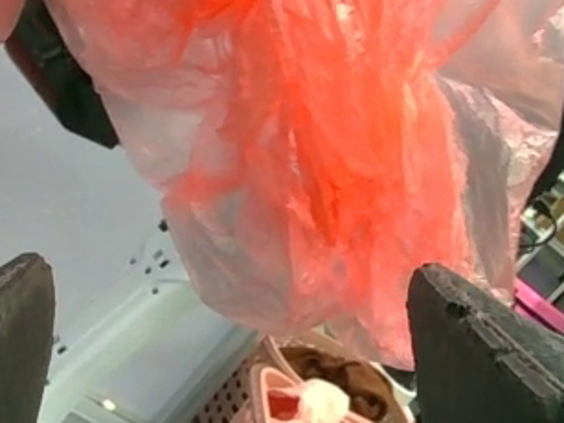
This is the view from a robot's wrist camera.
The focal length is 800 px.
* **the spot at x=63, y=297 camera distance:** 94.5 centimetres
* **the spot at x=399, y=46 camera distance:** 17.2 centimetres
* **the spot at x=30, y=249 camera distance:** 91.5 centimetres
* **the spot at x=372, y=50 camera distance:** 17.0 centimetres
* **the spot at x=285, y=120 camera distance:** 17.5 centimetres
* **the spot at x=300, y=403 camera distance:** 90.1 centimetres
